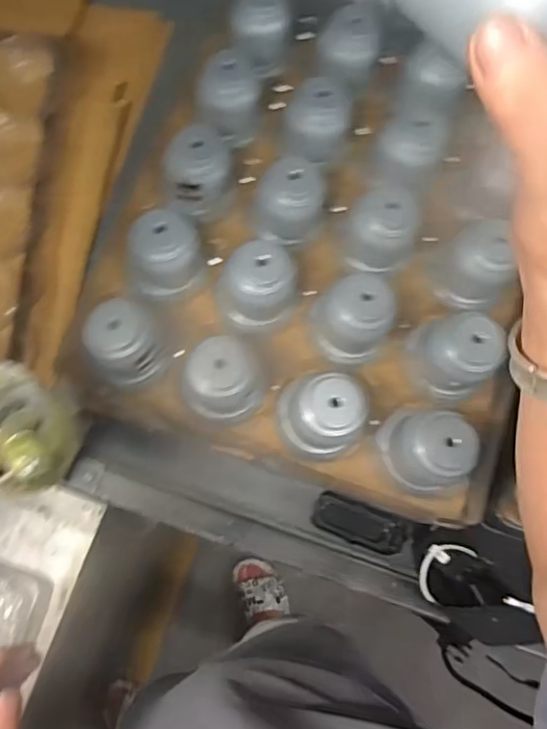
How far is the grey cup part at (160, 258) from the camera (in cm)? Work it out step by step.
Edges: (165, 207), (165, 299)
True size ≈ 9.4 cm
Size in the image = 299 - 207 = 92 px
Focal length ≈ 560 px
Depth = focal length × true size / size in the image = 560 × 9.4 / 92 = 57.2 cm
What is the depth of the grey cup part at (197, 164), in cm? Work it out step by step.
Edges: (199, 123), (199, 216)
True size ≈ 10.2 cm
Size in the image = 216 - 123 = 93 px
Depth = focal length × true size / size in the image = 560 × 10.2 / 93 = 61.4 cm
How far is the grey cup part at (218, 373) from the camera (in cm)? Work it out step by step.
Edges: (223, 334), (224, 423)
True size ≈ 8.9 cm
Size in the image = √((224 - 223)² + (423 - 334)²) = 89 px
Depth = focal length × true size / size in the image = 560 × 8.9 / 89 = 56.0 cm
